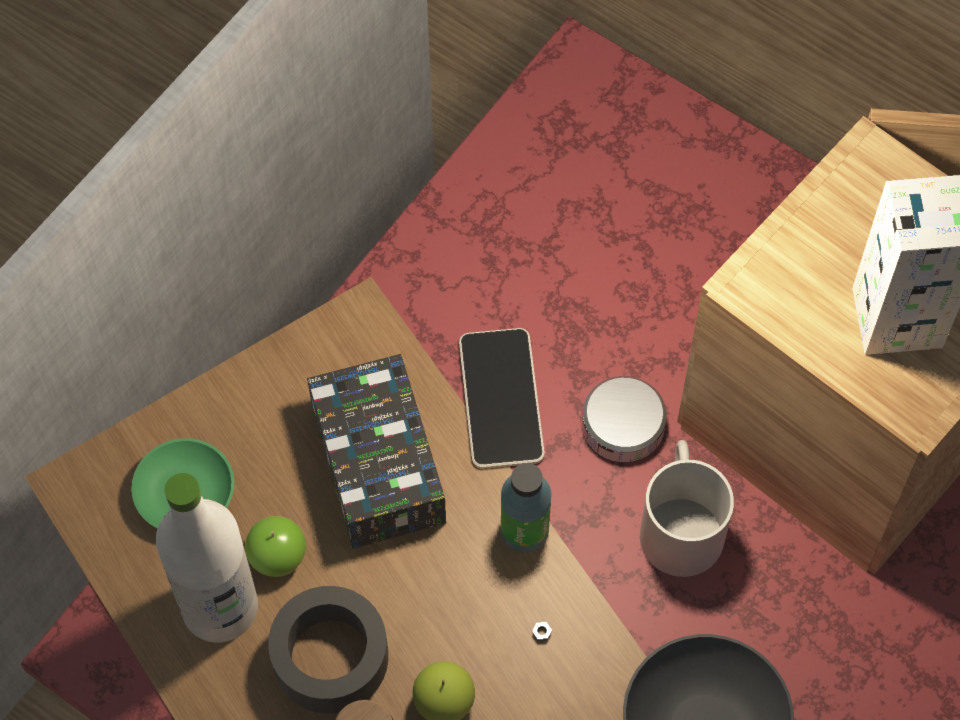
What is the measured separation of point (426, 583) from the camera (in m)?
2.200

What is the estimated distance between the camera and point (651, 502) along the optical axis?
2200mm

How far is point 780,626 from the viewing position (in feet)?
7.155

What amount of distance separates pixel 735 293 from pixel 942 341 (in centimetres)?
18.9

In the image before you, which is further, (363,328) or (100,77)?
(100,77)

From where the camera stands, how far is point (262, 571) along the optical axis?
2173 mm

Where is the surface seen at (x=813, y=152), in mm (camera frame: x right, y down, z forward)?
(480, -299, 3188)

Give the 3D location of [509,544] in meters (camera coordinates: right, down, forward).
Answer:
(0.029, 0.184, 2.211)

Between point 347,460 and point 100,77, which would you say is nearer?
point 347,460

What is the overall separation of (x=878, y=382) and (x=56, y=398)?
3.078ft

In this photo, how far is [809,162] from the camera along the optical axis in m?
2.413

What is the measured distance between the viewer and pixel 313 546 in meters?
2.217

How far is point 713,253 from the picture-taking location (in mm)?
2364

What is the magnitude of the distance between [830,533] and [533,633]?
312 millimetres

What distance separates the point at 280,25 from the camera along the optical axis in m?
2.387

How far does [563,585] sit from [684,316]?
1.078 ft

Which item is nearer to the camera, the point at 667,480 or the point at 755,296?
the point at 755,296
